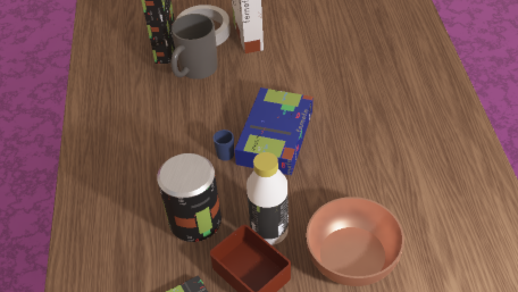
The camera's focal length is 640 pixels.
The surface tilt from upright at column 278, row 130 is 90°.
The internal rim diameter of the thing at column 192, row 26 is 0.066 m.
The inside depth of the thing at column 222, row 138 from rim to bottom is 0.033 m.
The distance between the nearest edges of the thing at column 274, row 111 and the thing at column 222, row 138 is 0.007 m.
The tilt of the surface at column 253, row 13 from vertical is 0°.
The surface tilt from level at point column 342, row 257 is 0°.
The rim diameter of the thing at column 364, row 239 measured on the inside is 0.121 m.
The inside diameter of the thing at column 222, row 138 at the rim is 0.027 m.
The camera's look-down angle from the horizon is 48°.
